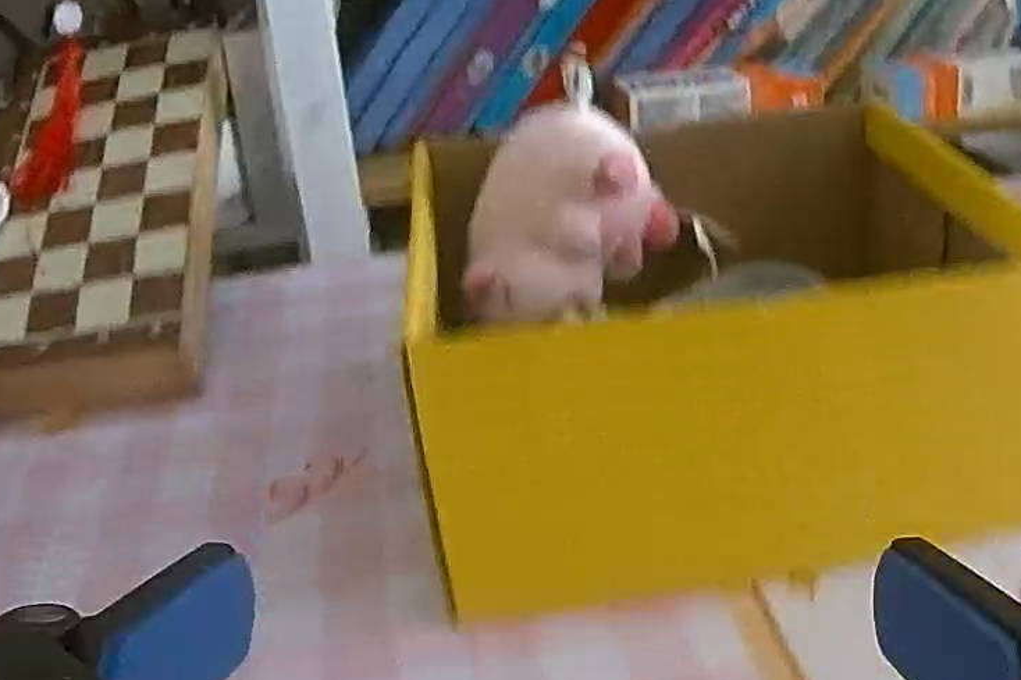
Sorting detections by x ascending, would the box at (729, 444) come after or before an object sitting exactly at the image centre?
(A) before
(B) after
B
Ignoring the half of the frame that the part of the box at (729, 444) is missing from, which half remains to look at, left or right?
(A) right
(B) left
A
